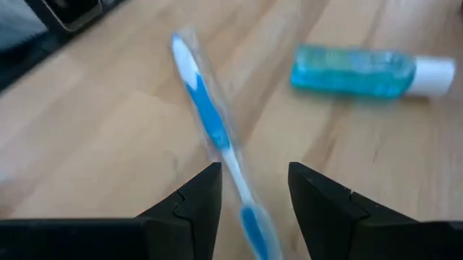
Suppose a caption reads 'the white cap at (435, 72) appears on the right side of the teal bottle at (356, 71)'. Is the caption in error? Answer: no
Someone told to hand over the left one of the teal bottle at (356, 71) and the white cap at (435, 72), as seen in this photo, gives the teal bottle at (356, 71). Was that wrong? Answer: no
